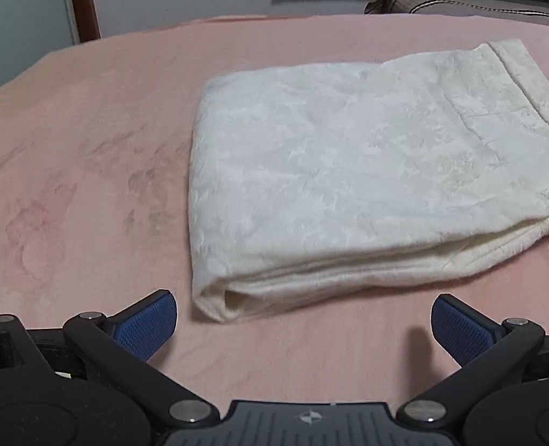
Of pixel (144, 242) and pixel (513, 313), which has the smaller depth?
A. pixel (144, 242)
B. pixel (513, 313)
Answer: B
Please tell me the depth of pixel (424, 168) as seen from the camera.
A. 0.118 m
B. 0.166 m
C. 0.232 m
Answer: C
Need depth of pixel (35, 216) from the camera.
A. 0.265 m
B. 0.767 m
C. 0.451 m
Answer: A
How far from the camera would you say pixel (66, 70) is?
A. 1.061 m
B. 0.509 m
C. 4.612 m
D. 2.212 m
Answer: B
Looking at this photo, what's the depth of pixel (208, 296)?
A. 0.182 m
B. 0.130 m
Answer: A
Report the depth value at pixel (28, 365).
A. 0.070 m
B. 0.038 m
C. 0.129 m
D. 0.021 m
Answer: A
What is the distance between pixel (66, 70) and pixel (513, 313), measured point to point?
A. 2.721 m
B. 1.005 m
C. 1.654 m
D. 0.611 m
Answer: D
